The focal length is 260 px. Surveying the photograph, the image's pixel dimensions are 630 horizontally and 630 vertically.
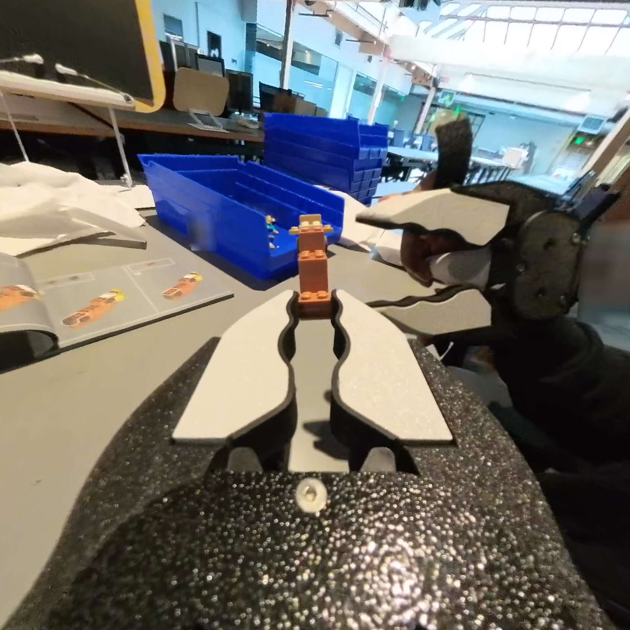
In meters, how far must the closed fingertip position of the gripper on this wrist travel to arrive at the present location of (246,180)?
0.54

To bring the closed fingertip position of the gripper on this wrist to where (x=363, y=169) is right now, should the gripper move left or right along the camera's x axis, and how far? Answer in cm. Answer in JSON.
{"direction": "right", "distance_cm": 12.8}

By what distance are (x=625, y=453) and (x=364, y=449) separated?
0.33 meters

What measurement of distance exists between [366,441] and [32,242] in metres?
0.48

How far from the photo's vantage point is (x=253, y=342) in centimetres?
9.1

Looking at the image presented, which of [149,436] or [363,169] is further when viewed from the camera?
[363,169]

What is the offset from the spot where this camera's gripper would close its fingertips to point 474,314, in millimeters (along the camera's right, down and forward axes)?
(105, 10, 29)

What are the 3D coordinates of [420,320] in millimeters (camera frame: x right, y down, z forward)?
(67, 4, 167)

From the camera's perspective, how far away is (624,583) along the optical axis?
0.15m

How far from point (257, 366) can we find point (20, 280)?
320mm

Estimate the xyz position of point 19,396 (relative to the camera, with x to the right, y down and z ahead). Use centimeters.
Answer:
(-23.1, 6.3, 20.6)

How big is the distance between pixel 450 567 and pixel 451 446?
2.5 cm

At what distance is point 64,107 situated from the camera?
1516 millimetres

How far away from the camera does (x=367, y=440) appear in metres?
0.07

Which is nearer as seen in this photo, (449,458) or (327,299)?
(449,458)

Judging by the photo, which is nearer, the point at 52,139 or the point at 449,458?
the point at 449,458

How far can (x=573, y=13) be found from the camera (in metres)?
4.01

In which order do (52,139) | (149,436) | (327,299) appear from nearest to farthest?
1. (149,436)
2. (327,299)
3. (52,139)

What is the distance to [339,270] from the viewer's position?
0.48m

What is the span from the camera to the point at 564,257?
17.0 centimetres

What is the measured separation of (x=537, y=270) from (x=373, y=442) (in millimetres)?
175

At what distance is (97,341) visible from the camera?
0.854ft

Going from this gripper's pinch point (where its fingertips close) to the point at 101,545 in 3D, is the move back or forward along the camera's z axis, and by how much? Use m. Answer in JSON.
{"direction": "back", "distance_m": 0.097}

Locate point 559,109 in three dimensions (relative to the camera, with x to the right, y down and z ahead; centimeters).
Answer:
(440.9, -370.4, 477.0)

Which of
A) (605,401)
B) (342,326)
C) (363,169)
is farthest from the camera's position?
(363,169)

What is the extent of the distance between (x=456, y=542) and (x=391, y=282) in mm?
466

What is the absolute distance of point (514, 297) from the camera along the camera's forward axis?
17.1 cm
